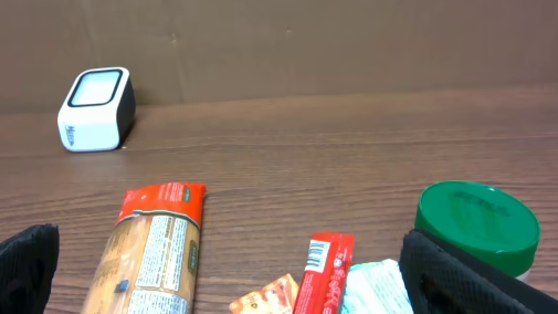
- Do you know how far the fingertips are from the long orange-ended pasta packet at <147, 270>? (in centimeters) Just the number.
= 21.0
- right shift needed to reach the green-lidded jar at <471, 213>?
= yes
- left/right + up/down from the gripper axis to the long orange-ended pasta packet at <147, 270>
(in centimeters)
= 6.5 to the left / 15.3 down
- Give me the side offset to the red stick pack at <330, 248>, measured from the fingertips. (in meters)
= 0.076 to the right
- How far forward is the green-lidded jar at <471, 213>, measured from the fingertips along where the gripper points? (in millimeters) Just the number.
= 111
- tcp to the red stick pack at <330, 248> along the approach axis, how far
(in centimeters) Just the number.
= 13.5
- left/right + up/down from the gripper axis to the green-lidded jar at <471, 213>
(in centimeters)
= 15.4 to the right / 8.3 down
